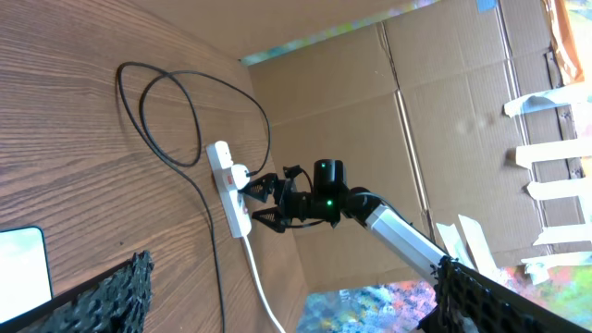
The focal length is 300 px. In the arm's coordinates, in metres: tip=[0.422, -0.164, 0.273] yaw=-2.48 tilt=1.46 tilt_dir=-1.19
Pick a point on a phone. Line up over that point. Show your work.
Phone: pixel (25, 280)
Going straight down, the gripper lands: left of the picture
Offset right in the picture ≈ 0.068 m
Offset up in the picture ≈ 0.074 m
Picture right, in the arm's axes = (cos(yaw), sin(yaw)) = (cos(-2.48), sin(-2.48)) = (-0.789, -0.614)
Picture up, in the arm's axes = (-sin(yaw), cos(yaw)) = (0.614, -0.789)
Move = offset right × picture right + offset up × picture up = 0.068 × (-0.789, -0.614) + 0.074 × (0.614, -0.789) = (-0.008, -0.100) m
Goal = tip + move = (0.422, -0.164) + (-0.008, -0.100) = (0.414, -0.264) m
Distance to move = √((-0.008)² + (-0.100)²) = 0.100 m
Lined up to begin with (within 0.02 m)? 0.100 ≥ 0.02, so no
